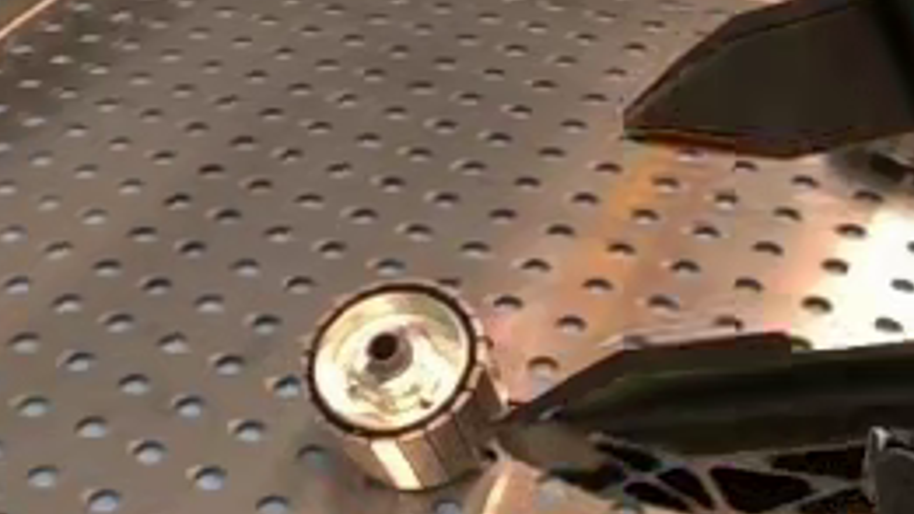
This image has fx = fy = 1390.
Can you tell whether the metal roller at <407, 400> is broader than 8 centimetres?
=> no
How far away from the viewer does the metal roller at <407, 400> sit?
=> 26.7 centimetres
